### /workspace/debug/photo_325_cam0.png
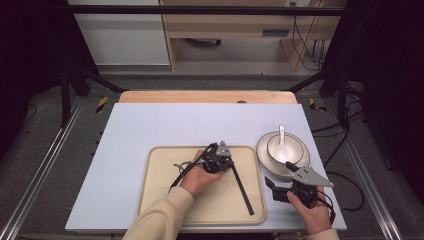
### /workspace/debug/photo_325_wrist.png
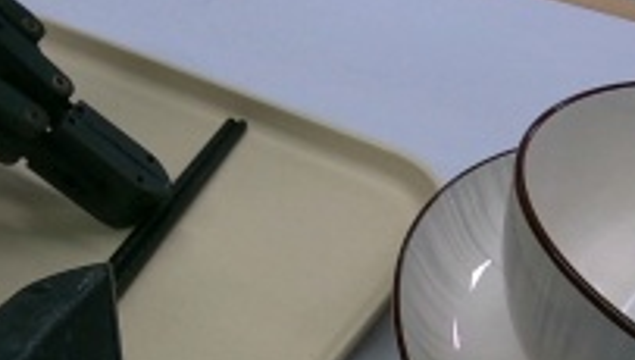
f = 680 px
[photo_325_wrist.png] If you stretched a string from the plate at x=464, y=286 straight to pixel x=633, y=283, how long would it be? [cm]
Best guess: 4.4 cm.
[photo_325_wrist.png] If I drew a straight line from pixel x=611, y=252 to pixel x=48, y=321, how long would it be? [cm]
Roughly 14.2 cm.
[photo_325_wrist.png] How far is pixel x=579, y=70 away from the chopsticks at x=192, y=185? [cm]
Roughly 20.7 cm.
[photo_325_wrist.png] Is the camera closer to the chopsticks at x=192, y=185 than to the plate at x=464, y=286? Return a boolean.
False
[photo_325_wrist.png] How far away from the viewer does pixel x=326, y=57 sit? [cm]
Its depth is about 34.4 cm.
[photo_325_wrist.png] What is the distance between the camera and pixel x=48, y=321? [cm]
It's 8.0 cm away.
